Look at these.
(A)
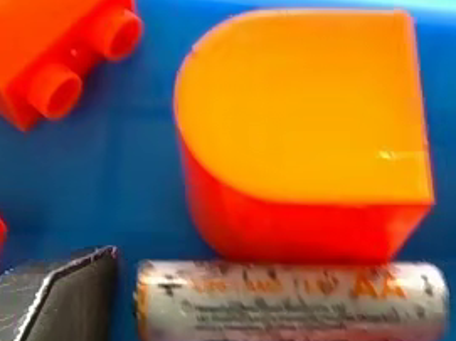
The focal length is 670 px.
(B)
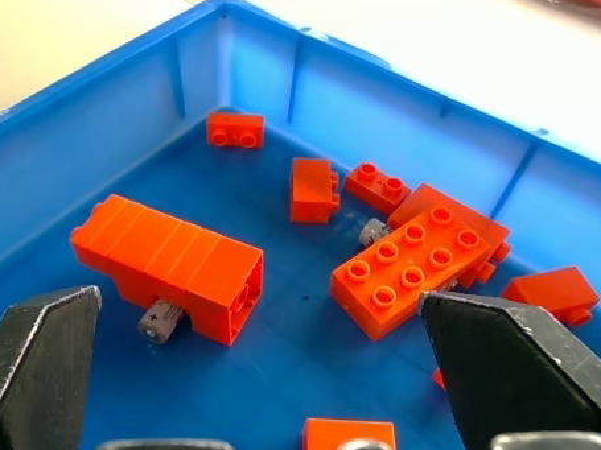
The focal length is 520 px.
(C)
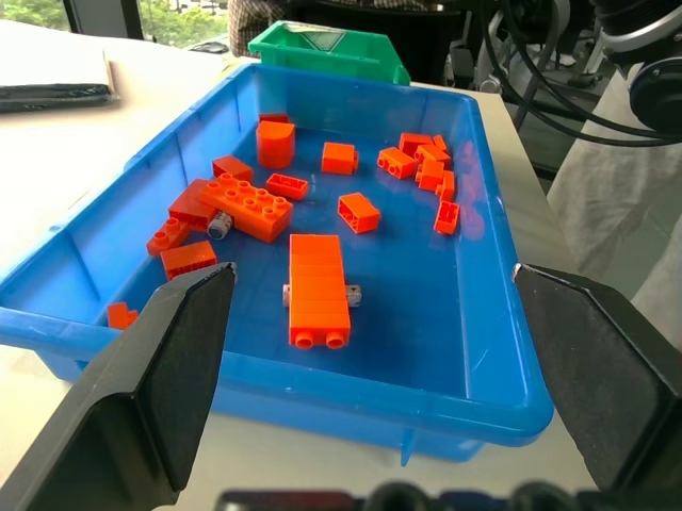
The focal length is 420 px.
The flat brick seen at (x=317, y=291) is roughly 3.2 centimeters across.
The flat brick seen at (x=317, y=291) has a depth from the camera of 22.1 centimeters.
